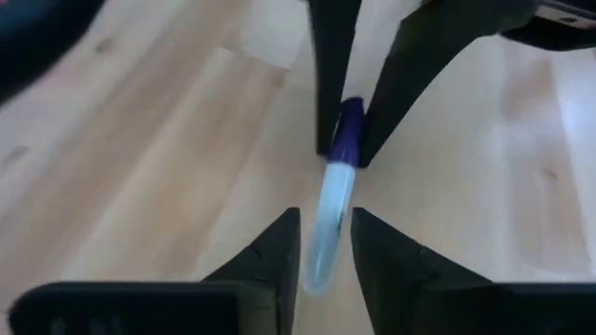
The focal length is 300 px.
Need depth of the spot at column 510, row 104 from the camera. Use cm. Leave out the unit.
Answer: 19.5
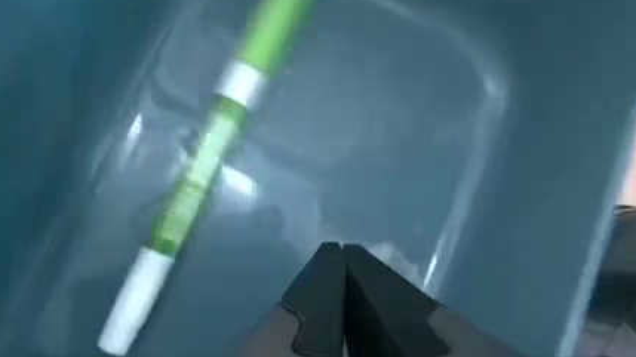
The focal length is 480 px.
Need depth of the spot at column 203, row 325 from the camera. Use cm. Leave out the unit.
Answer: 13.5
